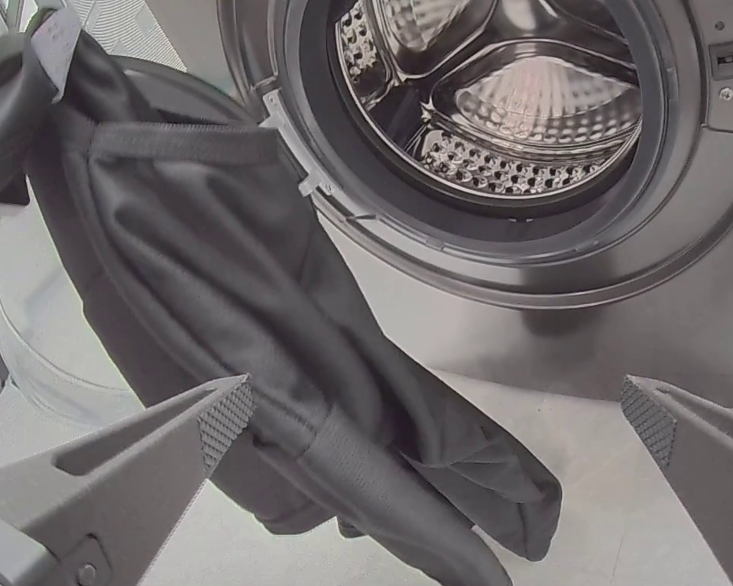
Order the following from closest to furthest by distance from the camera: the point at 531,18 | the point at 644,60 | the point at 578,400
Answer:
the point at 644,60
the point at 531,18
the point at 578,400

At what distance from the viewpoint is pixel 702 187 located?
20.6 centimetres

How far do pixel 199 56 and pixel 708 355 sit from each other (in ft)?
2.082

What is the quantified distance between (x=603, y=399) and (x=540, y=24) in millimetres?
537

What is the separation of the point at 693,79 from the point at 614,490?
0.490 m

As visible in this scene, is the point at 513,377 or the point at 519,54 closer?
the point at 519,54

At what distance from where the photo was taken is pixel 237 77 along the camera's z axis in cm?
36.7

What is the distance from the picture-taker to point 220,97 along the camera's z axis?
348 millimetres

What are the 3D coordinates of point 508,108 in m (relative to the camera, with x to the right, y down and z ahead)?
(0.216, -0.276, 0.531)

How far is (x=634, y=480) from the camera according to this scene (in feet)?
1.418

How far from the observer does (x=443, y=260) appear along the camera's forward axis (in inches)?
17.06

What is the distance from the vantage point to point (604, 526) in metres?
0.423

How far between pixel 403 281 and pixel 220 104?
0.299m

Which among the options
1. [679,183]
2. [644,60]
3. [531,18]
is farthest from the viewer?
[531,18]

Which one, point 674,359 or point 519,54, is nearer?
point 674,359

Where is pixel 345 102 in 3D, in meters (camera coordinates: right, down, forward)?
(-0.026, -0.200, 0.391)

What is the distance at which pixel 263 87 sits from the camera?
0.365 metres

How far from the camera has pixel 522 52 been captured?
449 millimetres

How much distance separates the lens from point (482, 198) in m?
0.417

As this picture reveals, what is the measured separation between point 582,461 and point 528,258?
1.075 feet

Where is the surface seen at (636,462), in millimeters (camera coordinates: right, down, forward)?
(332, 241, 443)

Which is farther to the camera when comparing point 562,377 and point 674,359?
point 562,377

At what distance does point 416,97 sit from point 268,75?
32.1 cm
